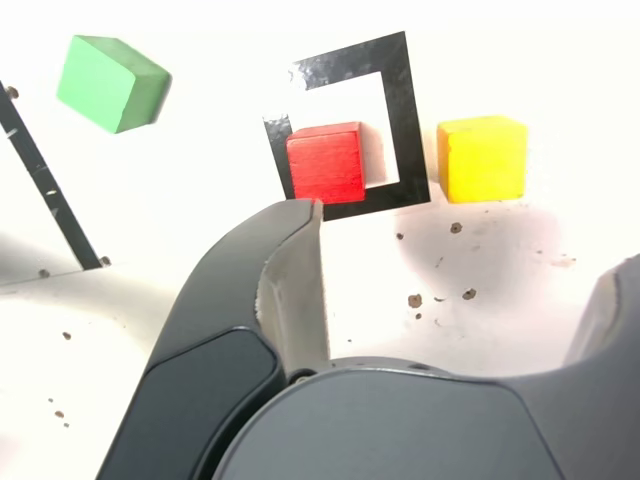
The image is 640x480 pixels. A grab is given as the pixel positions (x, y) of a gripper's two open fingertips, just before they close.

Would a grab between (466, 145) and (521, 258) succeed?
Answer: No

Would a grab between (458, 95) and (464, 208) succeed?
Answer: Yes

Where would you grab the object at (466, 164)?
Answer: [[420, 160], [529, 148]]

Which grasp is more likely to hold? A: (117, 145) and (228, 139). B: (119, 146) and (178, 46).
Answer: B

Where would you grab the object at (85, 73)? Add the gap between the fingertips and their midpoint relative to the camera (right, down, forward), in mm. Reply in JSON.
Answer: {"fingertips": [[100, 15], [152, 143]], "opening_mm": 78, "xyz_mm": [-120, -100, 246]}

